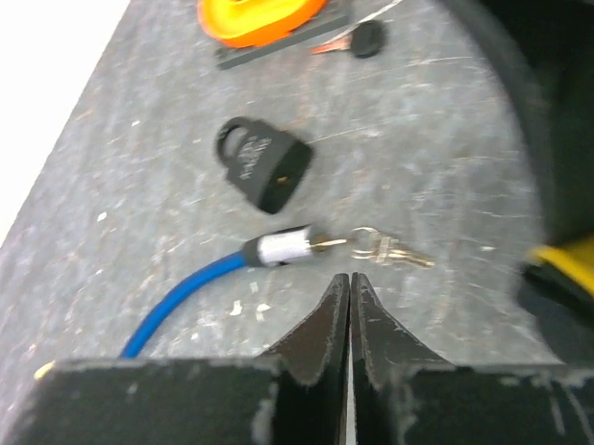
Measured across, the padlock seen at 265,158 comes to 0.049 m.
